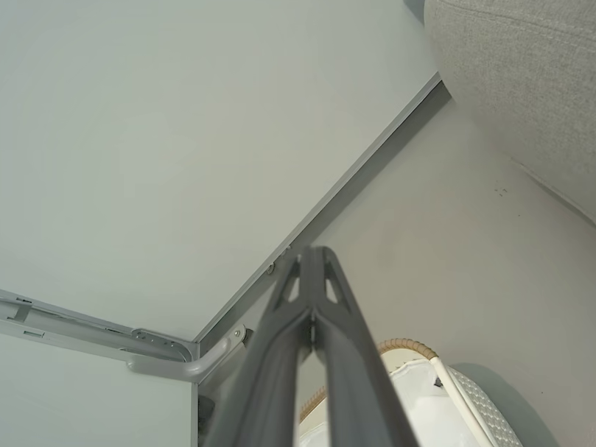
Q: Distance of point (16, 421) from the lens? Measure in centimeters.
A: 60.7 centimeters or so.
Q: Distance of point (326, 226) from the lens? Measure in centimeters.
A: Estimated at 88.6 centimeters.
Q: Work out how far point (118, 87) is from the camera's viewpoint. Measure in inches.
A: Estimated at 23.3 inches.
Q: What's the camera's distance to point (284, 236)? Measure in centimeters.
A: Estimated at 84.8 centimeters.
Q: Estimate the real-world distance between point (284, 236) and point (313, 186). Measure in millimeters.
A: approx 145 millimeters
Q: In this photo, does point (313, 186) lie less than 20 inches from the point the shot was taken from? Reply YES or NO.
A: NO.
